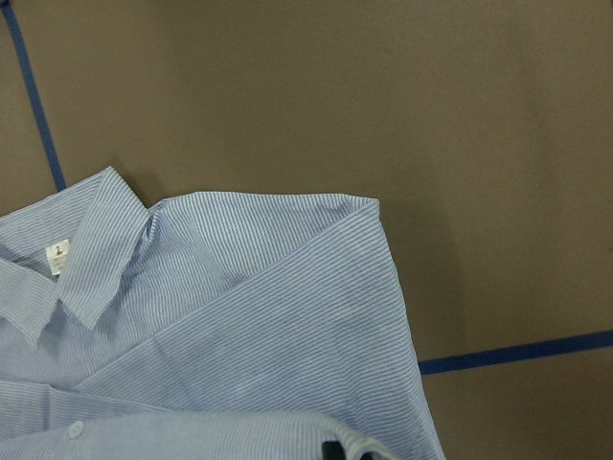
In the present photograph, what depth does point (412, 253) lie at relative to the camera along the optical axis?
28.7 cm

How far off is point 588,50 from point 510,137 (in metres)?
0.062

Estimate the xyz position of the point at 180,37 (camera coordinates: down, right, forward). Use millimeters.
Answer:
(-133, -89, 309)

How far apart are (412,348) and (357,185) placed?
110 millimetres

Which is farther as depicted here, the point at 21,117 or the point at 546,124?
the point at 21,117

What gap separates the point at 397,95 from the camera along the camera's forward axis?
0.277m

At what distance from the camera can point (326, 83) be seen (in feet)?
0.937

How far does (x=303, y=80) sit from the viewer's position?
0.289 metres

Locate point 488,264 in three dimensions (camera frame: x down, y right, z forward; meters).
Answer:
(0.022, 0.112, 0.276)

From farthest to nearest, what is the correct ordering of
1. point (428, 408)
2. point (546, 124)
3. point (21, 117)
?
1. point (21, 117)
2. point (428, 408)
3. point (546, 124)

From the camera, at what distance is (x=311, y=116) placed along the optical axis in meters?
0.290

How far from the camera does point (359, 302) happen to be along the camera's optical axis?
28.3 centimetres

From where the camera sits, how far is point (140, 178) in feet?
1.086

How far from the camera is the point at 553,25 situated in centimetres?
25.3

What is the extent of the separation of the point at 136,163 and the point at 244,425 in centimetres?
20.4

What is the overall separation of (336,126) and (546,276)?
0.521 ft

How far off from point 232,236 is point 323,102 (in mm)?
109

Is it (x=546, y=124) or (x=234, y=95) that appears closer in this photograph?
(x=546, y=124)

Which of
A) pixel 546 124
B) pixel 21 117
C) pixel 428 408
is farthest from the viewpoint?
pixel 21 117

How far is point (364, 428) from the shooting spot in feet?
0.996

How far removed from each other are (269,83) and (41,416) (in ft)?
1.093

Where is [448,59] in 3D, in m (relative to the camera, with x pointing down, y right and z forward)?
(-0.102, 0.085, 0.268)

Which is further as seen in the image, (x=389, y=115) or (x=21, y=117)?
(x=21, y=117)
